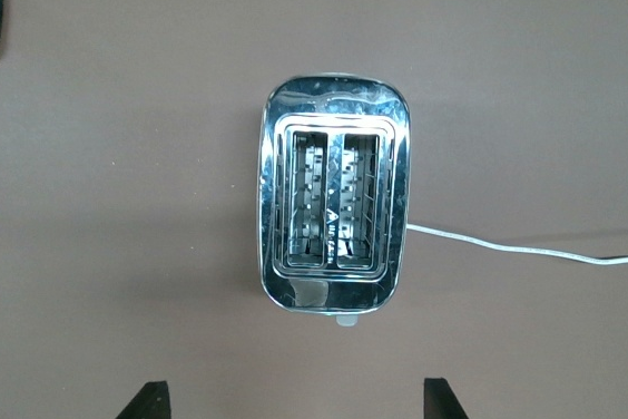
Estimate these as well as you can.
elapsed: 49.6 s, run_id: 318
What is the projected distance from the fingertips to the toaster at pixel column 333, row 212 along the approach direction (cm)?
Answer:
About 29.3 centimeters
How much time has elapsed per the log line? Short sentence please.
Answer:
The elapsed time is 49.6 s.
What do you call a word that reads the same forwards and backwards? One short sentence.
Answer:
It's called a palindrome.
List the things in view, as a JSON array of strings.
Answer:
["toaster", "power cord", "gripper fingers"]
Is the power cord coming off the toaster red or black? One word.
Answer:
White
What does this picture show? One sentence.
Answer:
A shiny two-slot toaster seen from above on a plain brownish surface, with its cord running off to the right and dark gripper tips at the bottom edge.
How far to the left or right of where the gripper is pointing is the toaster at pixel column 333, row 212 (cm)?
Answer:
Right: 2.2 centimeters
